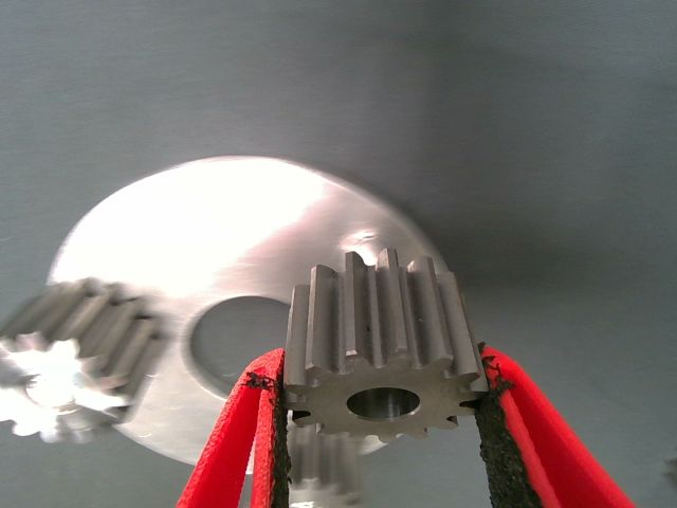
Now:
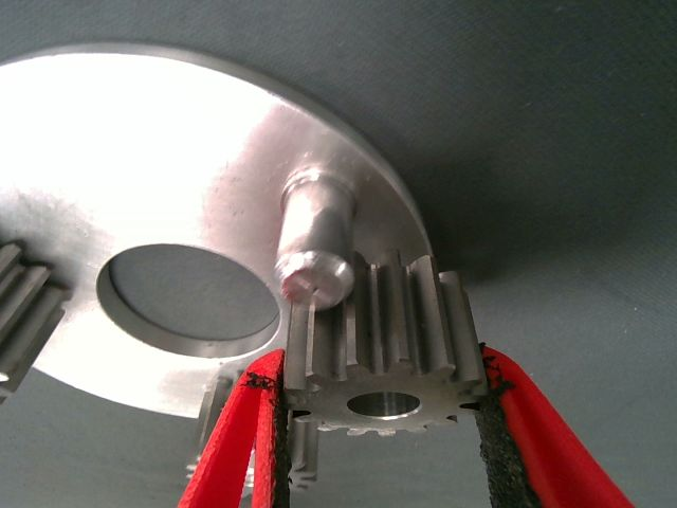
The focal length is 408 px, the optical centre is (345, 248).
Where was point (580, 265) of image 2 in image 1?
[553, 361]
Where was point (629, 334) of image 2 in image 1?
[579, 421]
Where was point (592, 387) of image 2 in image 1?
hidden
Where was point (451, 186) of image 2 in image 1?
[486, 296]
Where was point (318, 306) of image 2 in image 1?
on the gripper
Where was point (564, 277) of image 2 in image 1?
[542, 369]
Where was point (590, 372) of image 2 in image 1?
hidden
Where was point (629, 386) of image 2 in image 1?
hidden
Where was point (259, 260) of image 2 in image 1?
hidden
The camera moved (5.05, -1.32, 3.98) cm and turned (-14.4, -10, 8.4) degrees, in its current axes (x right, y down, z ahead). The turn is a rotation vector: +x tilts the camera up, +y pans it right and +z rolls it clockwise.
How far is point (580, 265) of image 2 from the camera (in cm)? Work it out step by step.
In image 1: (553, 361)
Lens distortion: small
Without the rotation = (553, 361) rotated by (14.4, 10, -8.4) degrees = (653, 223)
Parallax in x = 653 - 580 = 73 px
Pixels from centre = 653 - 345 = 308 px
Depth = (focal length × move right - pixels from centre × move ahead) / parallax = (408 × 5.05 - 308 × 3.98) / 73 = (2060.4 - 1225.84) / 73 = 834.56 / 73 = 11.4 cm
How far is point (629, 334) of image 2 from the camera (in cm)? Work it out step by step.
In image 1: (579, 421)
Lens distortion: small
Without the rotation = (579, 421) rotated by (14.4, 10, -8.4) degrees = (683, 281)
Parallax in x = 683 - 629 = 54 px
Pixels from centre = 683 - 345 = 338 px
Depth = (focal length × move right - pixels from centre × move ahead) / parallax = (408 × 5.05 - 338 × 3.98) / 54 = (2060.4 - 1345.24) / 54 = 715.16 / 54 = 13.2 cm
